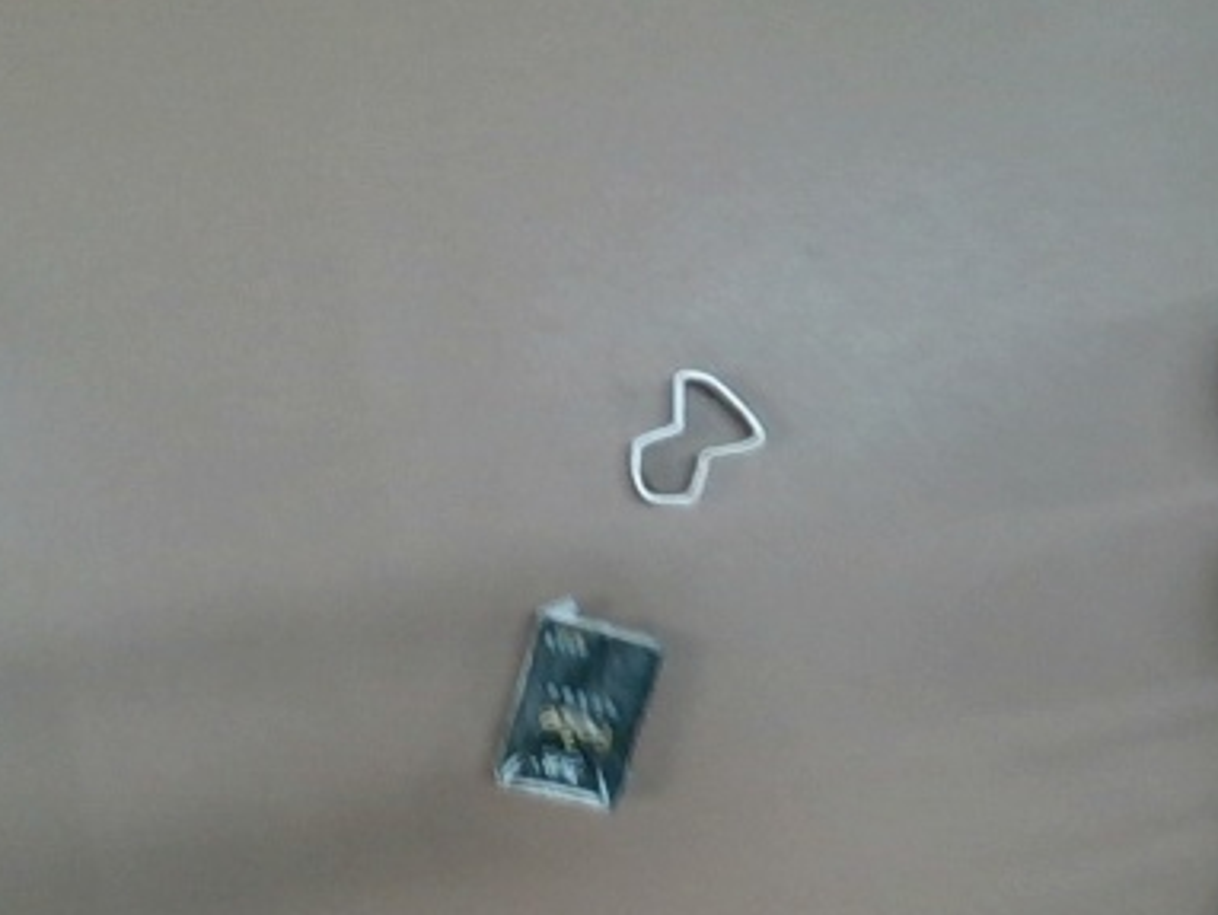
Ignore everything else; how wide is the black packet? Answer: 53 millimetres.
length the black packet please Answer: 78 millimetres.
